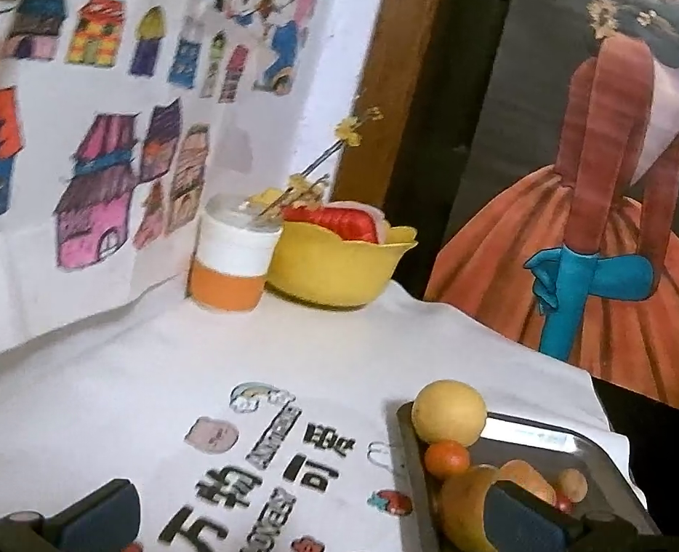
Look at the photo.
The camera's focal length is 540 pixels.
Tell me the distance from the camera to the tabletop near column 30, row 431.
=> ~285 millimetres
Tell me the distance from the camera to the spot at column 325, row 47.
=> ~754 millimetres
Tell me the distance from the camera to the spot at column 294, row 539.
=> ~274 millimetres
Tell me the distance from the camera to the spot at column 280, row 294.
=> ~657 millimetres
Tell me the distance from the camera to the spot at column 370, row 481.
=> ~348 millimetres
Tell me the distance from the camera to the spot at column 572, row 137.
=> ~899 millimetres
